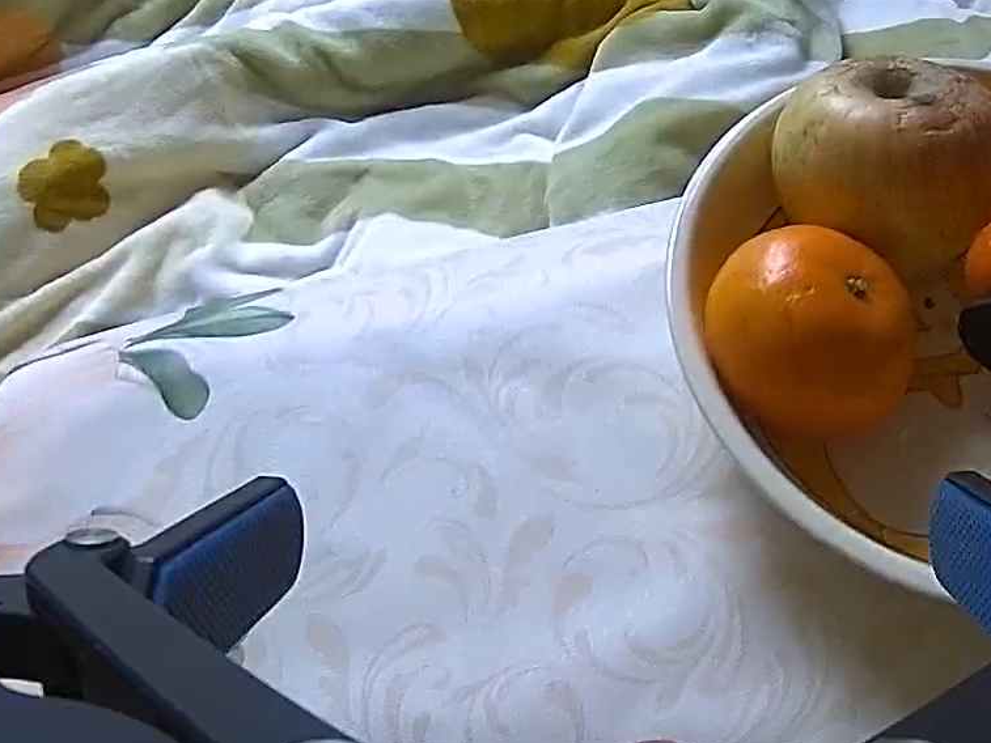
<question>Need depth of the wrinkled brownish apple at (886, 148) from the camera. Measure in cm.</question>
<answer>~25.4cm</answer>
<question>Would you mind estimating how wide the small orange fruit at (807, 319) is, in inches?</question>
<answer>~2.1in</answer>
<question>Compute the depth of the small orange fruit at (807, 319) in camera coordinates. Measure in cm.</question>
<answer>~23.3cm</answer>
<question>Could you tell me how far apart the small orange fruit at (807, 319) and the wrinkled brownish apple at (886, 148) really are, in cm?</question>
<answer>~5.6cm</answer>
